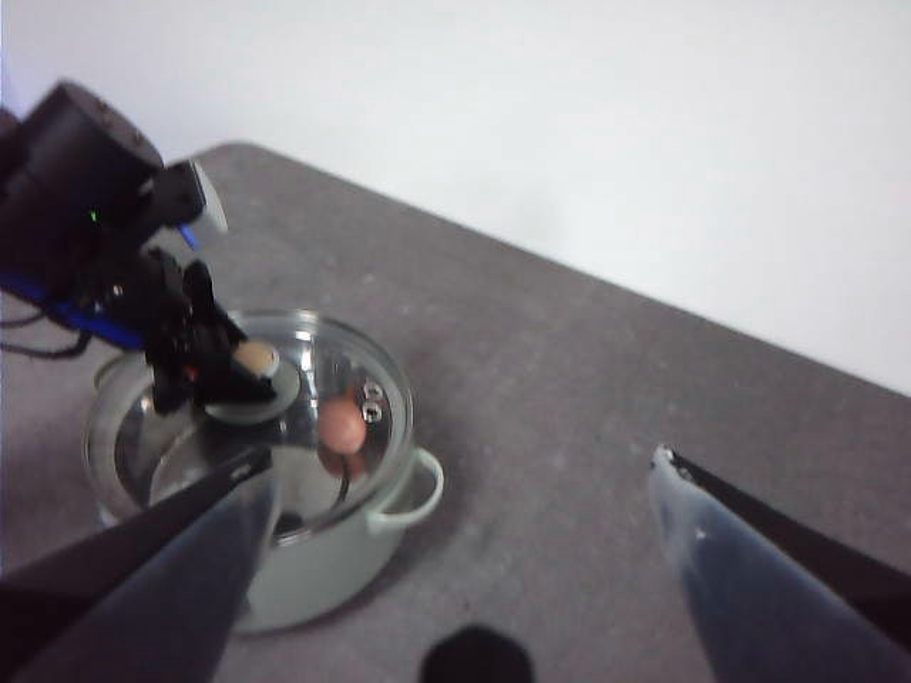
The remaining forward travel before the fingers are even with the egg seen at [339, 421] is 379 mm.
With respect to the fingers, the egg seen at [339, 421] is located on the left.
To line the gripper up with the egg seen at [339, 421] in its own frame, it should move 110 mm to the left and 197 mm down.
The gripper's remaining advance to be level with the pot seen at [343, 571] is 264 mm.
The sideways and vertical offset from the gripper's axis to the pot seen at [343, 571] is 90 mm to the left and 257 mm down.
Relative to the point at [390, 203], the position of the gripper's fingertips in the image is lower.
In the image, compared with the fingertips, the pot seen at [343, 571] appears lower.
